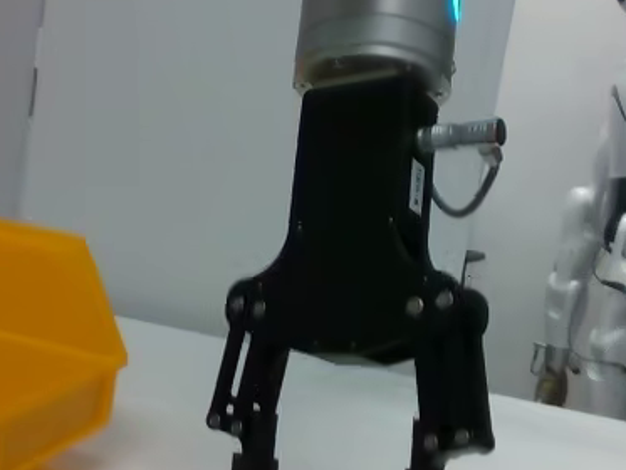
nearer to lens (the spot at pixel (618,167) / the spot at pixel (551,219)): The spot at pixel (618,167).
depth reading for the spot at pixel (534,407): 807 millimeters.
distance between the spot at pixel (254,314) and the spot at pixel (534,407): 476 millimeters.
